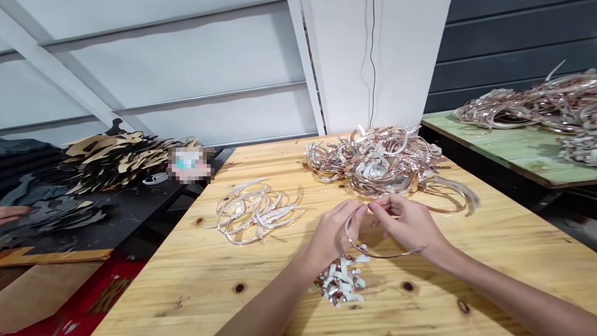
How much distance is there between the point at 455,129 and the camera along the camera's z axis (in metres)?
0.60

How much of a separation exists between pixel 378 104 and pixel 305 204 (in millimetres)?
626

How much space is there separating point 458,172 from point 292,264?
50.1 centimetres

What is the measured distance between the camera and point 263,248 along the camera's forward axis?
379 mm

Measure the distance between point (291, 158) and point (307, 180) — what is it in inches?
7.17

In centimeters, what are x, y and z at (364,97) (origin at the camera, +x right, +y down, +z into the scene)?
(27.2, -38.9, 67.0)

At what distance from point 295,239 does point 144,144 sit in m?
0.82

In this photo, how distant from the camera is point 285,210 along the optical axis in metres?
0.44

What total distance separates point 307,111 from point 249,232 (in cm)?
63.7

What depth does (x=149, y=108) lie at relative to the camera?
84.0cm

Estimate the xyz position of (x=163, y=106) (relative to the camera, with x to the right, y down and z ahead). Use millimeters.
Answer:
(-615, -377, 832)

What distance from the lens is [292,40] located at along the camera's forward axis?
53.0cm

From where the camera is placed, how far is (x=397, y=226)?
9.97 inches

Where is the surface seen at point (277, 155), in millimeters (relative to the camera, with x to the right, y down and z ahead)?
(-84, -71, 725)

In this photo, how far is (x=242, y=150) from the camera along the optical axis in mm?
831

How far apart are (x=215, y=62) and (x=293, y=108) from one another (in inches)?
14.67

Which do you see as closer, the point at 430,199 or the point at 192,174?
the point at 430,199

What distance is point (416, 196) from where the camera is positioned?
1.309 feet

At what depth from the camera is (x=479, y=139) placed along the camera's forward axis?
51.8 centimetres

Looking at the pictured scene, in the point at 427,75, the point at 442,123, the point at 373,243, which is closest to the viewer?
the point at 373,243

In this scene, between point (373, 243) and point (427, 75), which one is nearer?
point (373, 243)

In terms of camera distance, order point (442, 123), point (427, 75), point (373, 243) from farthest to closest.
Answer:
1. point (442, 123)
2. point (427, 75)
3. point (373, 243)

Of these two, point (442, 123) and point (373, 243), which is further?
point (442, 123)
